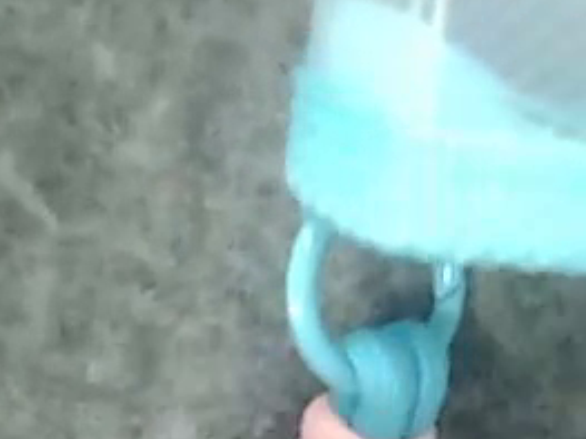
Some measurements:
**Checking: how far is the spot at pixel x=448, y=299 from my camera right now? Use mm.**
107mm

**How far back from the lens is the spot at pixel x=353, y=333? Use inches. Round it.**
4in

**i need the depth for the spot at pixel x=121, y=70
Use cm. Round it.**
11cm

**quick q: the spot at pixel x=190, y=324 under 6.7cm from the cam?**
No

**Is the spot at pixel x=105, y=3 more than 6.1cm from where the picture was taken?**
Yes

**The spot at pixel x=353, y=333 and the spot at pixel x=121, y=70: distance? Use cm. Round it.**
4cm

